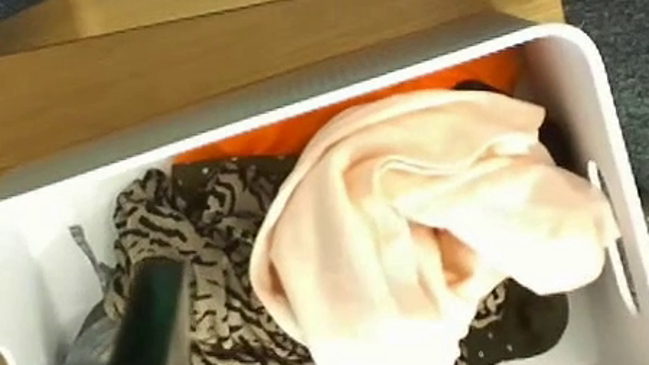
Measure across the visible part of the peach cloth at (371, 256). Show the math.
Physical size: about 18.2 cm
Edge pixels: (274, 319), (543, 148)
Size in the image = sqrt((543 - 274)^2 + (319 - 148)^2) = 319 px
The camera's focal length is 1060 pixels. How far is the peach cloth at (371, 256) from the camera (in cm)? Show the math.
Distance from the camera = focal length * physical size / size in the image = 1060 * 18.2 / 319 = 60.5 cm
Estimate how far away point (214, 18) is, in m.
0.675
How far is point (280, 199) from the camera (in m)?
0.589
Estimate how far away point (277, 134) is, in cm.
67.8
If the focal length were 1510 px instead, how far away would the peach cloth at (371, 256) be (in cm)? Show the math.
Distance from the camera = focal length * physical size / size in the image = 1510 * 18.2 / 319 = 86.2 cm
